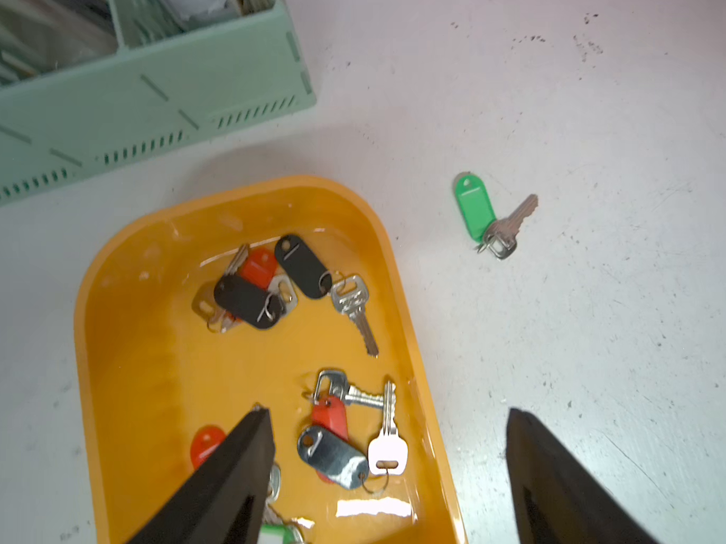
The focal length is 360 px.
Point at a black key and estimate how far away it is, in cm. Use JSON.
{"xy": [298, 260], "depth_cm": 24.4}
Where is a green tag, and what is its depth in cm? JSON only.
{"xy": [471, 191], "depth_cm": 25.7}
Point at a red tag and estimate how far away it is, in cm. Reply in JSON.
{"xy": [329, 410], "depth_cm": 22.8}
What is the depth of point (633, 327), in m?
0.247
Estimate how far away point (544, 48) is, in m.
0.280
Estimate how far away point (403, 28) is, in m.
0.280
